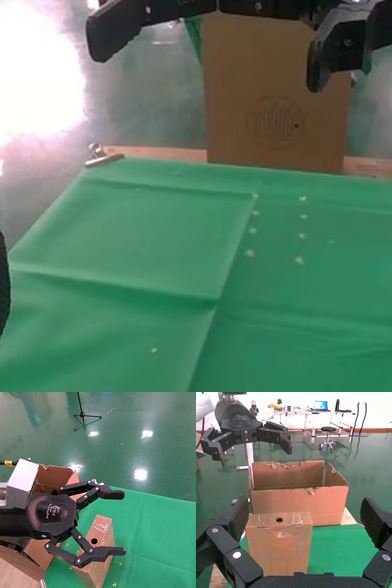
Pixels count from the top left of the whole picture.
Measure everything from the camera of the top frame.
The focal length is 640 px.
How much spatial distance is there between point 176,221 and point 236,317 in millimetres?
227

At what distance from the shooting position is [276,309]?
2.711ft

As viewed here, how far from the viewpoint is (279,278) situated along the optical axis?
87.9 centimetres

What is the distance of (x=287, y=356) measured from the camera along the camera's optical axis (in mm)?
761

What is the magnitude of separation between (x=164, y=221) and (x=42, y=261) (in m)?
0.200

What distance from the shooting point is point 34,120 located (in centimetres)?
287.0

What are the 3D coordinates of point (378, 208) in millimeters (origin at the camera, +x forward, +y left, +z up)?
(1020, -285, -21)

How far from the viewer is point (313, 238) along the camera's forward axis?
3.141ft

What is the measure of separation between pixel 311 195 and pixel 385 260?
18.9cm

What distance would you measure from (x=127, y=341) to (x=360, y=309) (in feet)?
0.984

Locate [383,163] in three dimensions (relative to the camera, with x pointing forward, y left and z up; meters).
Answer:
(2.357, -0.678, 0.118)

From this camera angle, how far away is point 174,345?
77.0cm

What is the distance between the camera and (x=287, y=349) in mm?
767

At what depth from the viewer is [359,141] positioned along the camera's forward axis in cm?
258.0

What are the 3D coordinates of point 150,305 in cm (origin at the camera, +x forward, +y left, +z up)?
(83.0, 5.9, -14.3)

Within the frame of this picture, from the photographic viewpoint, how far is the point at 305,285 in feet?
2.846

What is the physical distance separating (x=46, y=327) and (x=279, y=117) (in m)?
1.088
